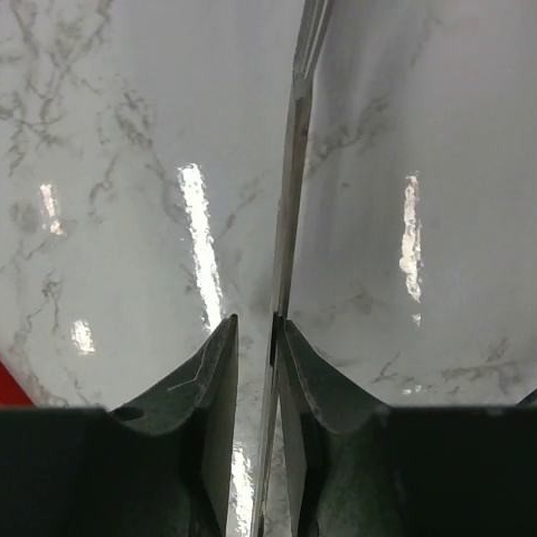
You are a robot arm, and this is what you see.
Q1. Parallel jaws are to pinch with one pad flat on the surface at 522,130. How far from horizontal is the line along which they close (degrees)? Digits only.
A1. 90

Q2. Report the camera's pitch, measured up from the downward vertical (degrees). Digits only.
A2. 20

